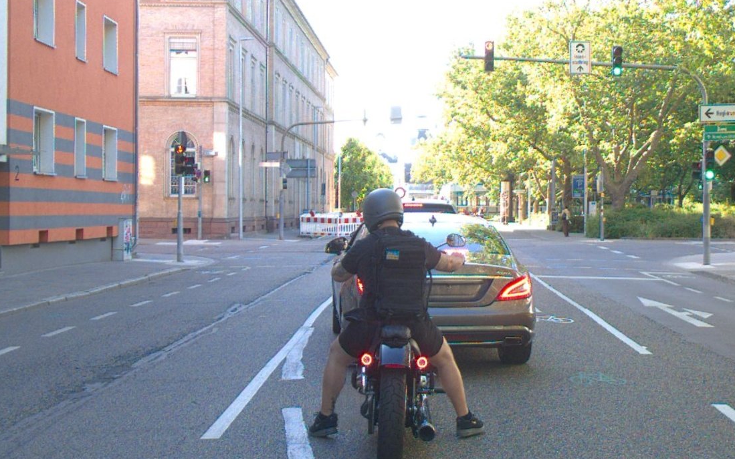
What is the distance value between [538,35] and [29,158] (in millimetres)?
33790

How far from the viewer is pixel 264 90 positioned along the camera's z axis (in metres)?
60.2

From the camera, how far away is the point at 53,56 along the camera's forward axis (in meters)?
24.8

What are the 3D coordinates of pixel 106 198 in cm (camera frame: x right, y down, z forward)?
(-682, -80, 2893)

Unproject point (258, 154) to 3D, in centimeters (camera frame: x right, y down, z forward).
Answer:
(-575, -380, 5776)

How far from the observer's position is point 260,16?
5849 centimetres

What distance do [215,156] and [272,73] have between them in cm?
1346

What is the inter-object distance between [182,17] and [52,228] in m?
25.5

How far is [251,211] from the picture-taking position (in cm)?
5583

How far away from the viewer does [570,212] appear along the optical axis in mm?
62141

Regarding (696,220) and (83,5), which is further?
(696,220)

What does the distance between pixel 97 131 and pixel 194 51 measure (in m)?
21.4

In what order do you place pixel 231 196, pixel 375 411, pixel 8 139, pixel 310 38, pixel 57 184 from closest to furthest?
pixel 375 411
pixel 8 139
pixel 57 184
pixel 231 196
pixel 310 38

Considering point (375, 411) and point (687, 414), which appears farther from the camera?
point (687, 414)

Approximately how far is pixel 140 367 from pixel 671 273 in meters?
18.0

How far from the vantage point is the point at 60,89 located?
2526 centimetres

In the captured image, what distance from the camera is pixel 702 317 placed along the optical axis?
15331 millimetres

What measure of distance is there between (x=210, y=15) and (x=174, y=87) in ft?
11.3

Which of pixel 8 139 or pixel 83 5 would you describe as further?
pixel 83 5

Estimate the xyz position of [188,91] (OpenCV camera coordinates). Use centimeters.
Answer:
(-894, -659, 5477)

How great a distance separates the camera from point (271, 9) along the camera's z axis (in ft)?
200

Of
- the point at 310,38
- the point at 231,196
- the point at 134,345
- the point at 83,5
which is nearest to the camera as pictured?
the point at 134,345

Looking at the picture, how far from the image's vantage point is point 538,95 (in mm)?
60108
